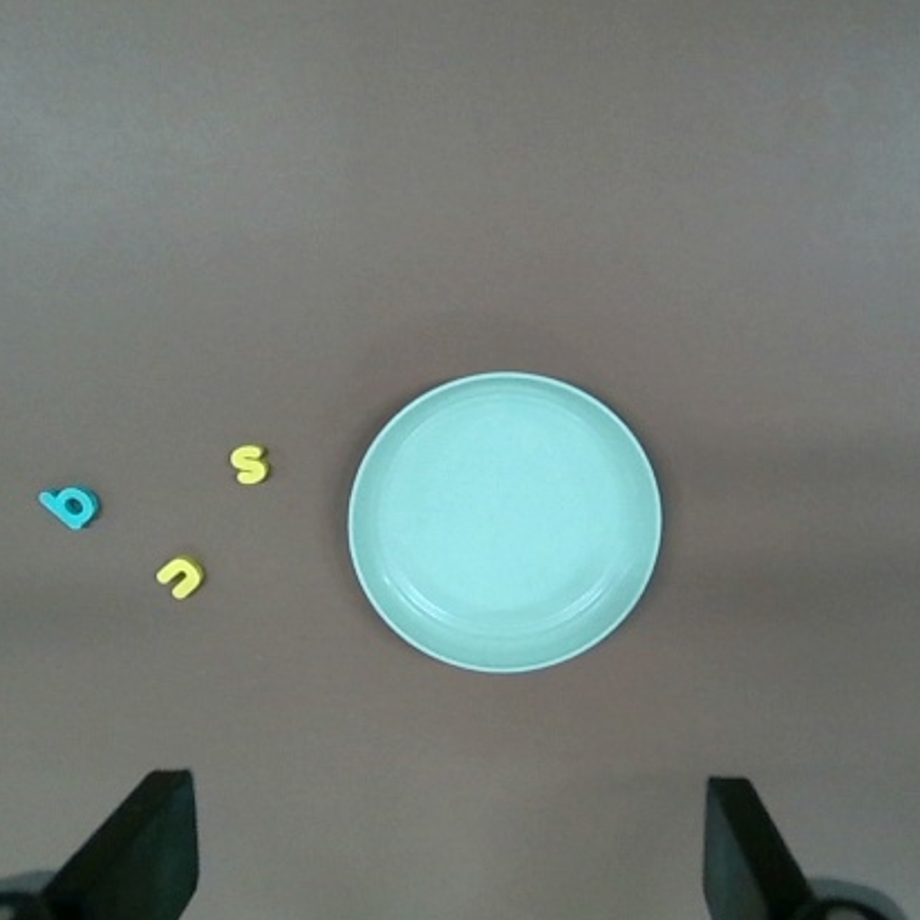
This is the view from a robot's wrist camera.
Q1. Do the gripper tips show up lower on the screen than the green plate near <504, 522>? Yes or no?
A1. Yes.

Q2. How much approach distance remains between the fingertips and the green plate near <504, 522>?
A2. About 41.0 centimeters, forward only.

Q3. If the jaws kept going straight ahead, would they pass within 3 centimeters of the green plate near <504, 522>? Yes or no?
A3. Yes

